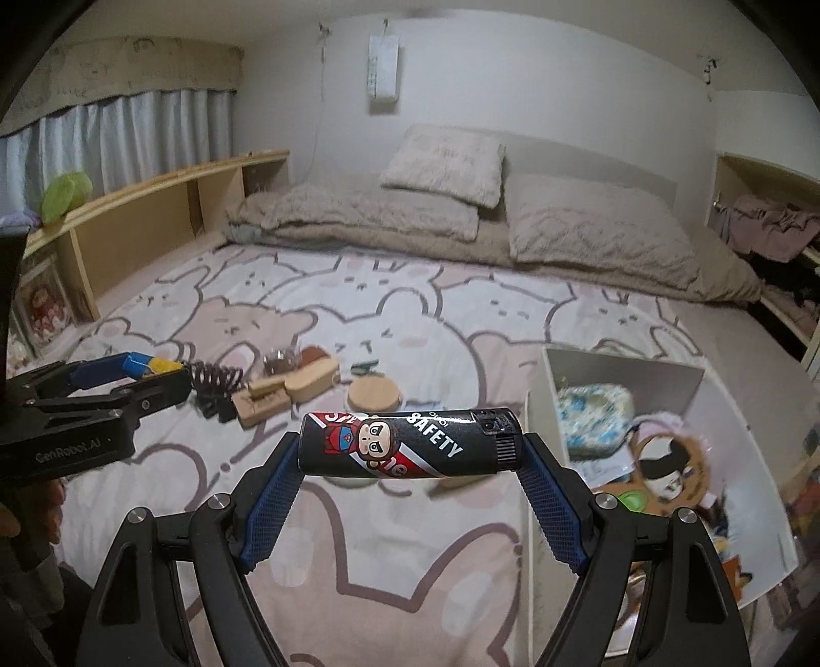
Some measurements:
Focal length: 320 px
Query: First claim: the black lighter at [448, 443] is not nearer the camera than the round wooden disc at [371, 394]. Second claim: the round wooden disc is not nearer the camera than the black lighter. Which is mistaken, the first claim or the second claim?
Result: The first claim
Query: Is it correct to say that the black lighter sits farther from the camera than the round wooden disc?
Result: No
